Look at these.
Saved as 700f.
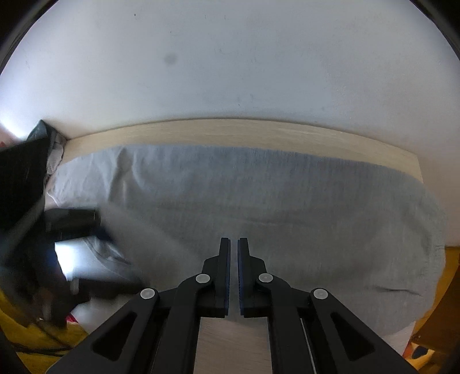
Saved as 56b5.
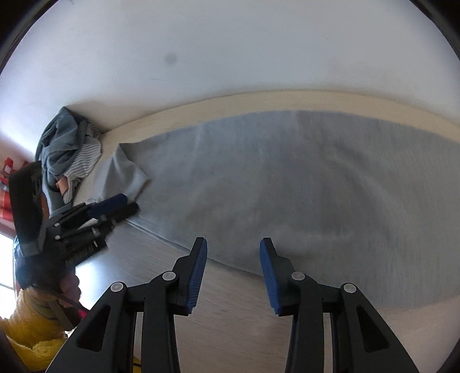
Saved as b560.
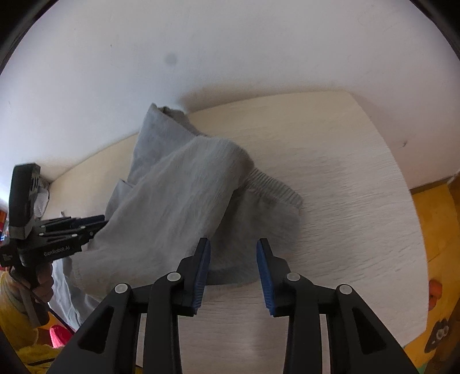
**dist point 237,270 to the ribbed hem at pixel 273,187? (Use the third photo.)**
They're about 8.7 centimetres apart.

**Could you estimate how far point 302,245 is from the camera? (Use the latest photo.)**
It's about 16.2 centimetres away.

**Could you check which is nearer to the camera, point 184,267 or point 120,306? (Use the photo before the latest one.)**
Should be point 120,306.

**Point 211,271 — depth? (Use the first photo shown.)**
Roughly 8.6 centimetres from the viewpoint.

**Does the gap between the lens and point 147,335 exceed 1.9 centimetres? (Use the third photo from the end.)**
Yes

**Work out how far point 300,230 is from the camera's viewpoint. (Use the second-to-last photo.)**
It's about 15.6 centimetres away.

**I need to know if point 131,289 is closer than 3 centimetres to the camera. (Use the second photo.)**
No

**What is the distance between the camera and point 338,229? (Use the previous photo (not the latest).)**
Looks like 14.3 centimetres.

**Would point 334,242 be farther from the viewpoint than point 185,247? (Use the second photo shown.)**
No

